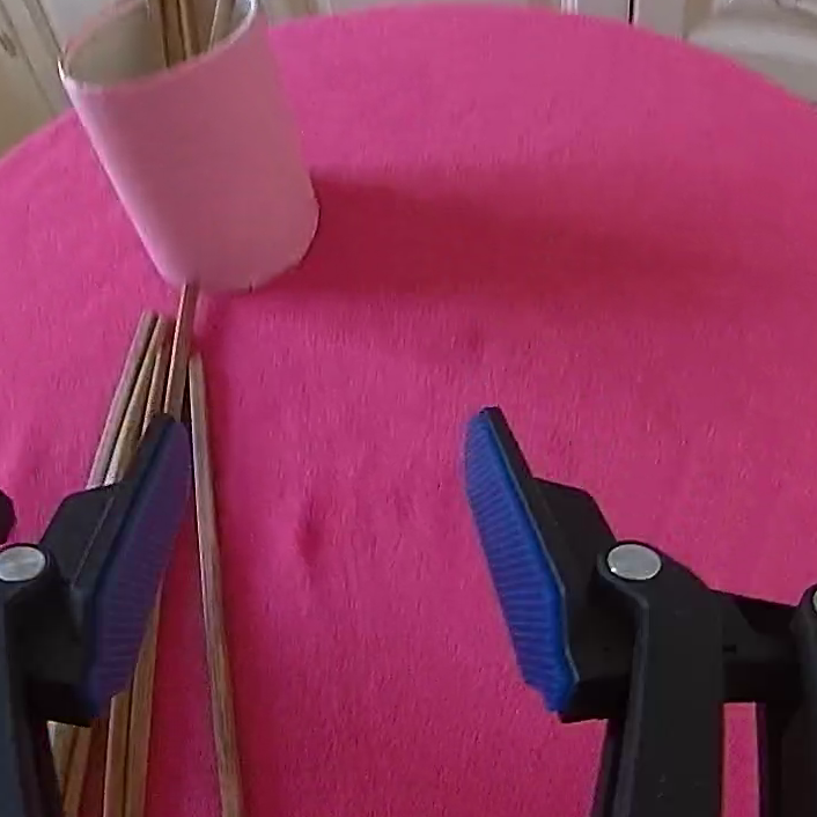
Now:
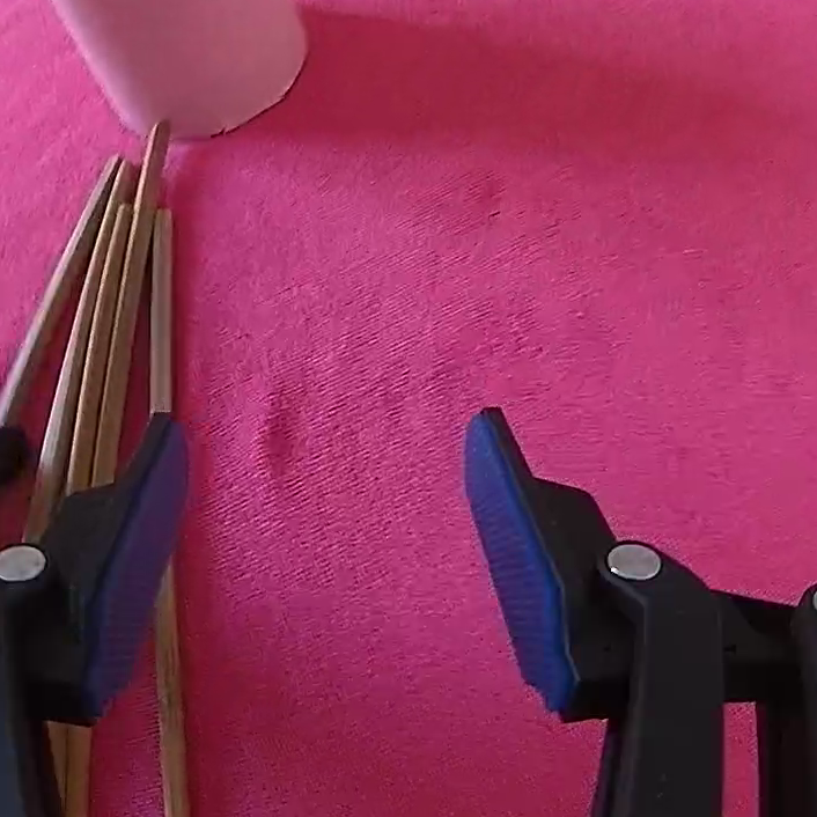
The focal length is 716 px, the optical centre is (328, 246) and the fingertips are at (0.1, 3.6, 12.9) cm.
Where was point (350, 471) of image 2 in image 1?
[369, 561]
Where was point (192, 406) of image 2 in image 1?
[234, 519]
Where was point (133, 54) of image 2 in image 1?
[175, 223]
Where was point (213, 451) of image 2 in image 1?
[253, 552]
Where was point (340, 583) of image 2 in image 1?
[366, 649]
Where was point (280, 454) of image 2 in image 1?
[311, 551]
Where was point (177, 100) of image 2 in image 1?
[212, 260]
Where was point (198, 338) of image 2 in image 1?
[235, 463]
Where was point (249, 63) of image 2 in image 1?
[273, 228]
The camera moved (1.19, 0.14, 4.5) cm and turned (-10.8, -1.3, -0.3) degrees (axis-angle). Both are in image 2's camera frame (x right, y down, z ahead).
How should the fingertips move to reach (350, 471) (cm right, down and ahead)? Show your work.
In image 1: (369, 561)
Lens distortion: too large to triangulate
Depth ~ 16.9 cm
Right of the camera ~ 0.5 cm
Down from the camera ~ 5.5 cm
Offset = (right, down, depth) - fingertips = (0.5, 5.5, 16.9) - (0.1, 3.6, 12.9) = (0.4, 1.9, 4.0) cm
If I closed now, would that point be between the fingertips? no
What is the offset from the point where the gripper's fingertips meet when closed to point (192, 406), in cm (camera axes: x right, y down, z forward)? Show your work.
In image 1: (234, 519)
Lens distortion: noticeable, but triangulation still works here
Without the rotation = (234, 519) rotated by (10.8, 1.3, 0.3) degrees = (254, 372)
Shift in x = 254 - 192 = 62 px
Pixels from centre = 254 - 328 = -74 px
Depth = (focal length * move right - pixels from centre * move ahead) / shift = (716 * 1.19 - (-74) * 4.5) / 62 = (852.04 - (-333)) / 62 = 1185.04 / 62 = 19.1 cm
Right of the camera ~ -3.7 cm
Down from the camera ~ 4.4 cm
Offset = (right, down, depth) - fingertips = (-3.7, 4.4, 19.1) - (0.1, 3.6, 12.9) = (-3.8, 0.8, 6.2) cm
If I closed now, would that point be between the fingertips? no
